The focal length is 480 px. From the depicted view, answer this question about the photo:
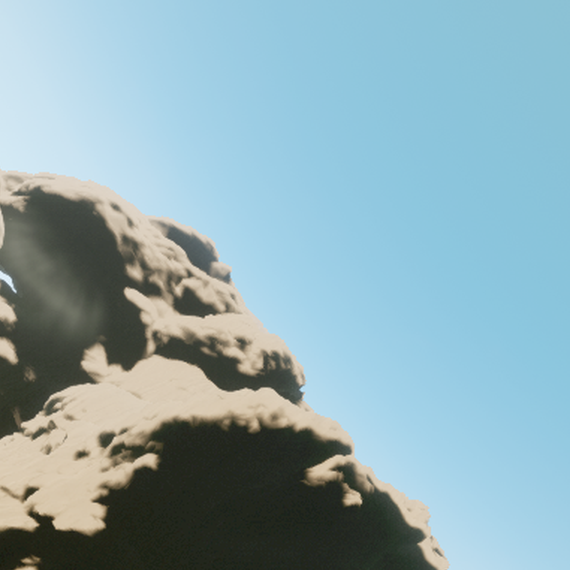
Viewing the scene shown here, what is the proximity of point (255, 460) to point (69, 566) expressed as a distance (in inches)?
593

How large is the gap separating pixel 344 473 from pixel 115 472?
1787cm

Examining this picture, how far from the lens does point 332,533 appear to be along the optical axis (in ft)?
112

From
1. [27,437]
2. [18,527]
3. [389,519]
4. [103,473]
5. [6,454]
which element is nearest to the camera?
[18,527]

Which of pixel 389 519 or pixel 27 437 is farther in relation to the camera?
pixel 27 437

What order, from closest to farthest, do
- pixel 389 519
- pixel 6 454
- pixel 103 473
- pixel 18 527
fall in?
pixel 18 527 < pixel 103 473 < pixel 389 519 < pixel 6 454

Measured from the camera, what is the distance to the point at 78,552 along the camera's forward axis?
1189 inches

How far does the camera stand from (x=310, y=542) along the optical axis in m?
33.7

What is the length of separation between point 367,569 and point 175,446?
19.7m

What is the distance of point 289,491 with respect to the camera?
3382 cm

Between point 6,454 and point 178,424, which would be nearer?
point 178,424

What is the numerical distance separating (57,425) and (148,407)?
16.0m

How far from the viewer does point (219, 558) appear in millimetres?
34376

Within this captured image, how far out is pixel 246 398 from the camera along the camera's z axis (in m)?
38.3

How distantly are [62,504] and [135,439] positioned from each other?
7.23 metres

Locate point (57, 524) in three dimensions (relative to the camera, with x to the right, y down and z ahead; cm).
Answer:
(-1537, 1615, 2934)

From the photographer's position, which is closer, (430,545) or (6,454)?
(6,454)

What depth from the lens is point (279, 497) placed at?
33.7 metres

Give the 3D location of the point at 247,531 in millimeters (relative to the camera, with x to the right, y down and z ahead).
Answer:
(-2809, 18198, 33239)

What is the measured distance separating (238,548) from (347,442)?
11.9 meters

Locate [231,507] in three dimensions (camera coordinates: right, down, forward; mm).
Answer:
(-4035, 16485, 33409)

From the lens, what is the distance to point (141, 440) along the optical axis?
35975 mm

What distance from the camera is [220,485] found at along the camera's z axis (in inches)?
1378
